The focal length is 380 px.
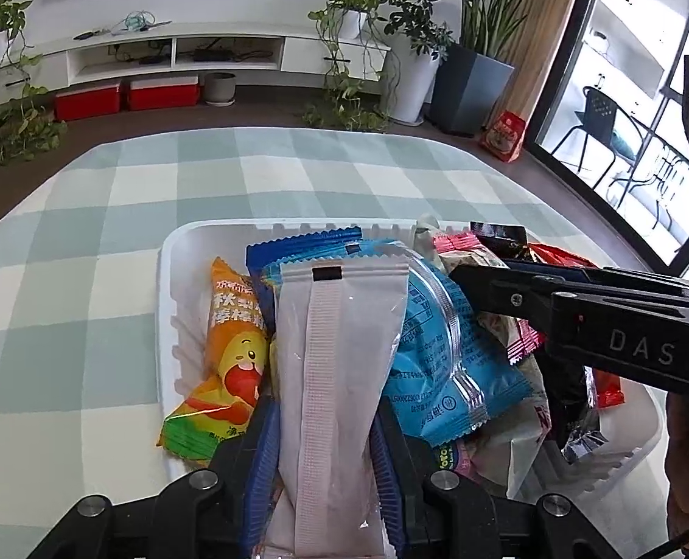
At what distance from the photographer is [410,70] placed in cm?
174.1

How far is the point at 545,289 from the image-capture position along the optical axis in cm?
13.4

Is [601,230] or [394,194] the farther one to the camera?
[601,230]

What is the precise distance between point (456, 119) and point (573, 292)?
7.118 ft

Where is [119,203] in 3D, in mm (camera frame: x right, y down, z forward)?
(-167, -61, 243)

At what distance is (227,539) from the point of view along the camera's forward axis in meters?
0.06

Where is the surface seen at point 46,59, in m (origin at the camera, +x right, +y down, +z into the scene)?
(-1.245, -1.000, 1.023)

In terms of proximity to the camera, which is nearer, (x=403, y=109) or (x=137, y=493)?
(x=137, y=493)

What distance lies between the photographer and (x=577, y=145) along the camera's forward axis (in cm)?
229.9

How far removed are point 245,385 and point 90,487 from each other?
0.280 ft

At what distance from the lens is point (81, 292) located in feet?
0.59

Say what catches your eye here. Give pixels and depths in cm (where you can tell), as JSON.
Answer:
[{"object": "checked rug", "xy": [29, 288], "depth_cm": 17.2}, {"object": "orange packet", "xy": [228, 367], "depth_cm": 13.3}, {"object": "pale pink packet", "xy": [334, 385], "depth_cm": 11.5}, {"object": "white tray", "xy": [169, 312], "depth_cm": 15.0}, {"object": "blue packet", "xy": [444, 362], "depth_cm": 13.7}, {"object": "glass door", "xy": [657, 124]}]

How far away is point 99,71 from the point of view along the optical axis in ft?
4.25

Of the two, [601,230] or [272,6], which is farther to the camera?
[601,230]

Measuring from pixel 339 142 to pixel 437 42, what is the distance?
5.774ft

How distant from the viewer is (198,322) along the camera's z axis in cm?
16.5

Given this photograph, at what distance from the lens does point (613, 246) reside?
171.6cm

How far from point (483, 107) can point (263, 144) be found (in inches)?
82.32
